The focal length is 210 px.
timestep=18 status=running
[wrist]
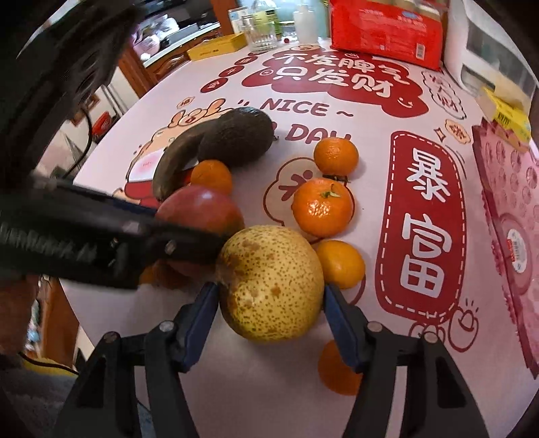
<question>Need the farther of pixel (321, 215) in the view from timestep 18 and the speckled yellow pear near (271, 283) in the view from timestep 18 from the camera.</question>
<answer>My answer is pixel (321, 215) in the view from timestep 18.</answer>
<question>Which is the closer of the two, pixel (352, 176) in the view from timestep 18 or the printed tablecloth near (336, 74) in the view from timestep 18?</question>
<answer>It looks like pixel (352, 176) in the view from timestep 18 is nearer.</answer>
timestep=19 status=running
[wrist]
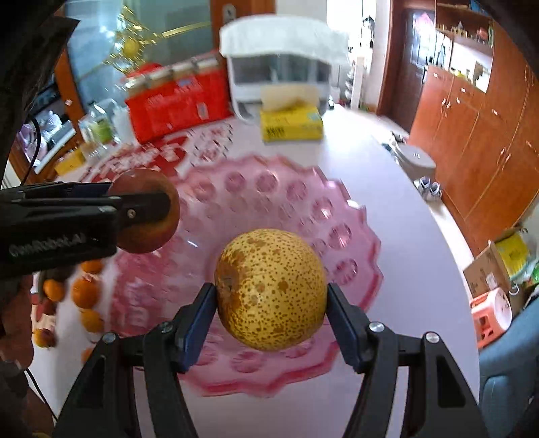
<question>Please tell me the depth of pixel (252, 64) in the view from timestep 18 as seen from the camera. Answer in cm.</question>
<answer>It's about 34.4 cm away.</answer>
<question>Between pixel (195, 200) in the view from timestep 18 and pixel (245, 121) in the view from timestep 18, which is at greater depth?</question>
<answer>The more distant is pixel (245, 121) in the view from timestep 18.</answer>
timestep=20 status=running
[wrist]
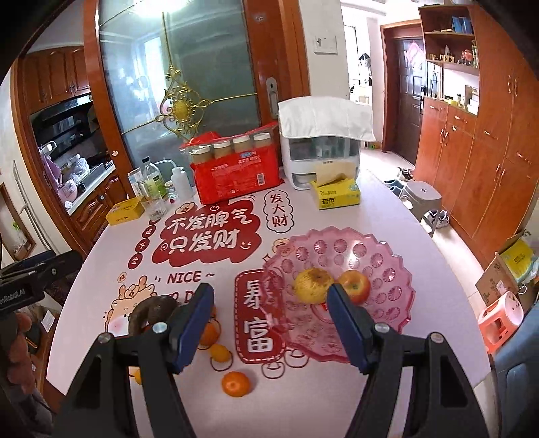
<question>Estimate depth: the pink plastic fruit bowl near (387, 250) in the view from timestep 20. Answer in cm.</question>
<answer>36.3 cm or so.</answer>
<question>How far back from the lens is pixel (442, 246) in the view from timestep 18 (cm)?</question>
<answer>Around 13.4 cm.</answer>
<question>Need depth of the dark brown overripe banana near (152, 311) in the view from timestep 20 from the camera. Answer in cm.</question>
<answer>I'd say 34.3 cm.</answer>
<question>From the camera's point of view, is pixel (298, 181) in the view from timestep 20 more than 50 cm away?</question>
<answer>Yes</answer>
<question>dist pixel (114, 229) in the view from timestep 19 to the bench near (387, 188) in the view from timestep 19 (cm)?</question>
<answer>I get 39.3 cm.</answer>
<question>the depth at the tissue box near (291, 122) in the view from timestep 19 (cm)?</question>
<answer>I'd estimate 38.8 cm.</answer>
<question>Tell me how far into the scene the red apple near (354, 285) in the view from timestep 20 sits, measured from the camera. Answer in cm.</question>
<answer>Its depth is about 33.5 cm.</answer>
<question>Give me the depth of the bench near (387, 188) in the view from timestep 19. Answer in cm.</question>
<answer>33.1 cm or so.</answer>
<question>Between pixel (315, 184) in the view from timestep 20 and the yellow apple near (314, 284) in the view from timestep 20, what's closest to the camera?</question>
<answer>Looks like the yellow apple near (314, 284) in the view from timestep 20.</answer>
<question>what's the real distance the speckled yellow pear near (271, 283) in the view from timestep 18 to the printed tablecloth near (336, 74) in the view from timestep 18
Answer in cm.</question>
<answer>36.8 cm</answer>
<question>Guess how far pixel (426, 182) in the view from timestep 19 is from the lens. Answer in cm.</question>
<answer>Estimated at 118.3 cm.</answer>
